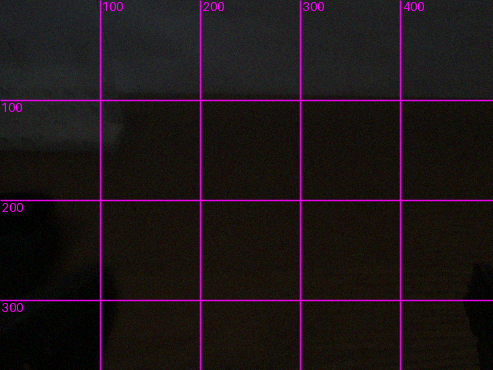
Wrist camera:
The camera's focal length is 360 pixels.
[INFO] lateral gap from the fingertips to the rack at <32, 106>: 30.2 cm left.
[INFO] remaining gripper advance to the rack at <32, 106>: 28.2 cm.
